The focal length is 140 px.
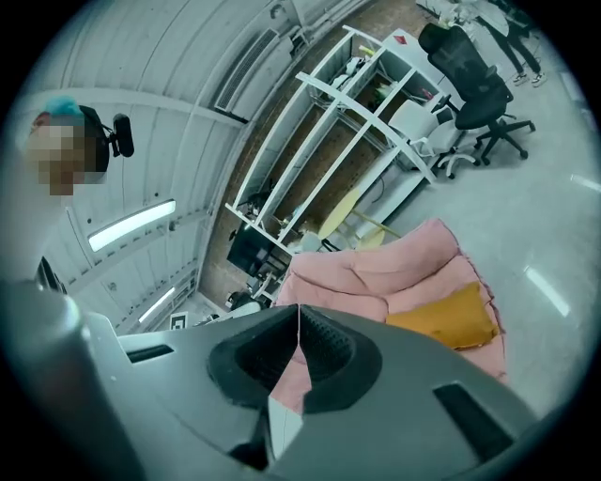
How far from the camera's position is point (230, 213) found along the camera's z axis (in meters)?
2.785

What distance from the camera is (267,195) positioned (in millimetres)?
1977

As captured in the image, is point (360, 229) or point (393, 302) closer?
point (393, 302)

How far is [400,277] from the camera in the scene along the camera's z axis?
1.512ft

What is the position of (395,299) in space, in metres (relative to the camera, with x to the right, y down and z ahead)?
(0.387, 0.252, 0.491)

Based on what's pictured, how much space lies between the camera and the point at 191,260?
11.850ft

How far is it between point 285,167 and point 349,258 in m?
1.986

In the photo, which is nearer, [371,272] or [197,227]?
[371,272]

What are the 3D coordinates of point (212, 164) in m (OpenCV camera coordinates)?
(-1.614, -1.331, 2.193)

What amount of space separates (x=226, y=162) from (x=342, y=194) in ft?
6.749

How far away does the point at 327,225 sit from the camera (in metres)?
1.386

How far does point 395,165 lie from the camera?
67.99 inches

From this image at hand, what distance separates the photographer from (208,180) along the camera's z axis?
239.2 cm

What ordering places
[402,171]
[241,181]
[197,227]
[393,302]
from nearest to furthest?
[393,302], [402,171], [241,181], [197,227]

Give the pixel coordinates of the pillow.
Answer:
(443, 318)

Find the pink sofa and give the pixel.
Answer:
(376, 273)

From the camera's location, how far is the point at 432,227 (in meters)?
0.378

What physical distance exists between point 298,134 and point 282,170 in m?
0.606

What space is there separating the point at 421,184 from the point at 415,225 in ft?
2.281
